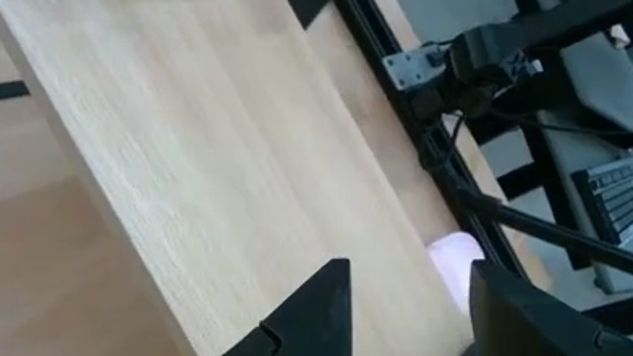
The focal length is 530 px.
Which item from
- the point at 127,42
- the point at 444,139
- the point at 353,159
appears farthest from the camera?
the point at 444,139

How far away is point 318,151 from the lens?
34.1 cm

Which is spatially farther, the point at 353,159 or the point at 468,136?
the point at 468,136

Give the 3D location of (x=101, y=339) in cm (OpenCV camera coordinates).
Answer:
(-14.1, 10.7, 35.7)

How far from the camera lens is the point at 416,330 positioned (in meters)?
0.34

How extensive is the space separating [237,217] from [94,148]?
7.6 cm

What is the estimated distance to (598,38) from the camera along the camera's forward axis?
47.10 inches

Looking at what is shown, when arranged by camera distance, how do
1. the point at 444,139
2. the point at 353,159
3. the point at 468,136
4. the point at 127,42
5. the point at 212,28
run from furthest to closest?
1. the point at 468,136
2. the point at 444,139
3. the point at 353,159
4. the point at 212,28
5. the point at 127,42

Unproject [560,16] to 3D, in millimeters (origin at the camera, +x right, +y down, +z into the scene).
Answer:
(285, -188, 587)

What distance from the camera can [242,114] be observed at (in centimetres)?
31.1

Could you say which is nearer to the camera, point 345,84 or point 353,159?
point 353,159

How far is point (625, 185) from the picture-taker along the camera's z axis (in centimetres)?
102.9

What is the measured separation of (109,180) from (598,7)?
0.55 metres

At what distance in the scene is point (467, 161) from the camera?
0.79 metres

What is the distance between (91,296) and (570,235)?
1.793 feet

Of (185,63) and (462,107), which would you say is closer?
(185,63)

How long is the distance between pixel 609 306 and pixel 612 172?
0.46 meters

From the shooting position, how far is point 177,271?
9.69 inches

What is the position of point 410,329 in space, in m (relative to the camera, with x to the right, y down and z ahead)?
(0.061, 0.097, 0.332)

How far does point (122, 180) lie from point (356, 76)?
0.49 m

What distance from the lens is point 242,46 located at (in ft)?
1.10

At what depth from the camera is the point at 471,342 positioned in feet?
1.21

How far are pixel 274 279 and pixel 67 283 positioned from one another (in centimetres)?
16.2
